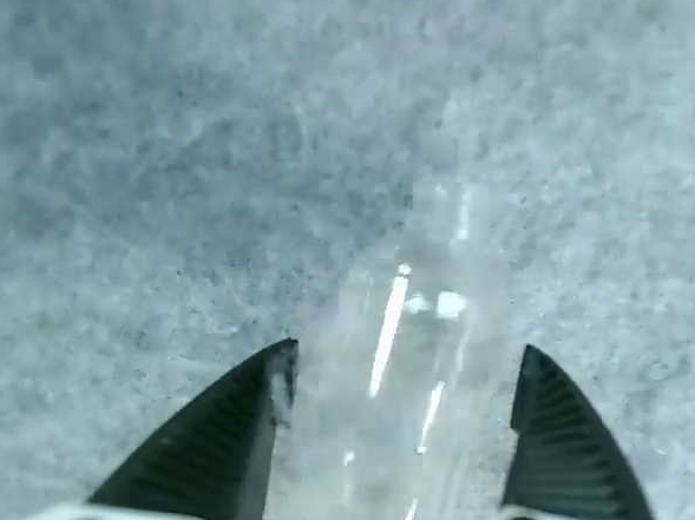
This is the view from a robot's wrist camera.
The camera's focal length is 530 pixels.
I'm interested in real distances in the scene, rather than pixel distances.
The distance of pixel (684, 230) from pixel (640, 170) is about 2.2 centimetres.
Along the camera's viewing axis, pixel (684, 230) is 14.4 centimetres out.
As for pixel (113, 512) and pixel (37, 387), the farther away is pixel (37, 387).
From where the picture was taken, pixel (659, 229) is about 14.3 centimetres away.
The estimated distance from pixel (441, 323) to pixel (37, 387) is 11.8 centimetres.
In this image, the depth of pixel (441, 323) is roughly 15.1 centimetres.
Judging by eye, pixel (401, 284) is 14.7 centimetres from the camera.
